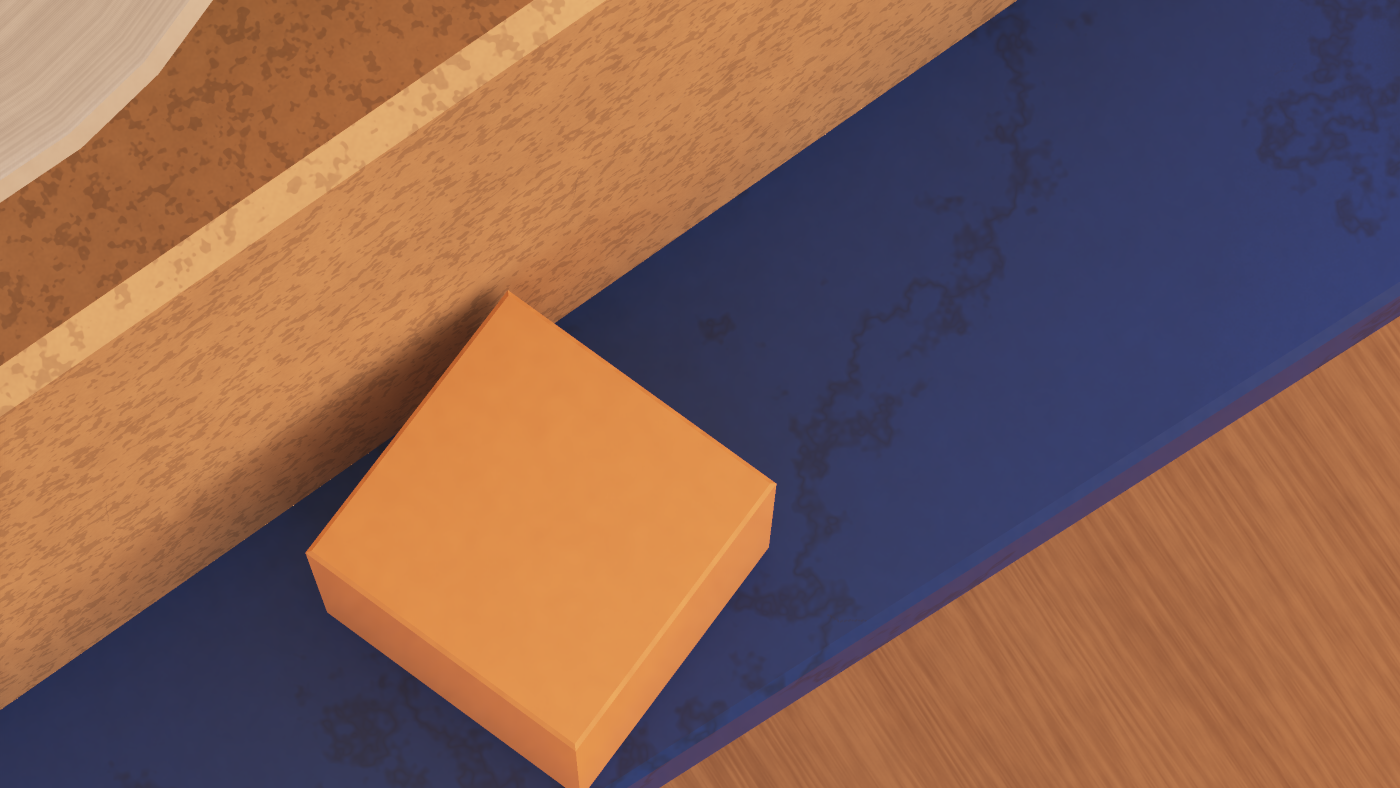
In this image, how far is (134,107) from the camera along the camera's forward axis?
89.0cm

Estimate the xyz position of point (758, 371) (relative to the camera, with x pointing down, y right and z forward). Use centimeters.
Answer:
(-0.4, 1.1, 88.3)

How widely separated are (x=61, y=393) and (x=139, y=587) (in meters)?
0.143

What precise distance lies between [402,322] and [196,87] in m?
0.102

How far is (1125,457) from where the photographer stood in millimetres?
880

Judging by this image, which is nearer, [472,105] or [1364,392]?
[472,105]

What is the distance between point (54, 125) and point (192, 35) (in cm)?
13.2

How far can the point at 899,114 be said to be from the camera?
2.933ft

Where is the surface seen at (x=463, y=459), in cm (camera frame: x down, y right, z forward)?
(1.1, -4.1, 81.9)

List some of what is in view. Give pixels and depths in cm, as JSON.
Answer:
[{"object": "cube", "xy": [543, 543], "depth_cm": 81.6}]

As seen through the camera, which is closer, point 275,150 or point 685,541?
point 685,541

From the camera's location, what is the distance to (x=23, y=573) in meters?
0.793

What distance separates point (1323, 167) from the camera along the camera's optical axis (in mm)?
893

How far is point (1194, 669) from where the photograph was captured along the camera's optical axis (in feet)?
4.968

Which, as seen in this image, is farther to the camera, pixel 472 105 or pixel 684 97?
pixel 684 97

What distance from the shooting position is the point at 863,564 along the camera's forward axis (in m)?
0.875

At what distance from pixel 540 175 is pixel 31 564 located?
10.6cm

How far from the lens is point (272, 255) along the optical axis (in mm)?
724
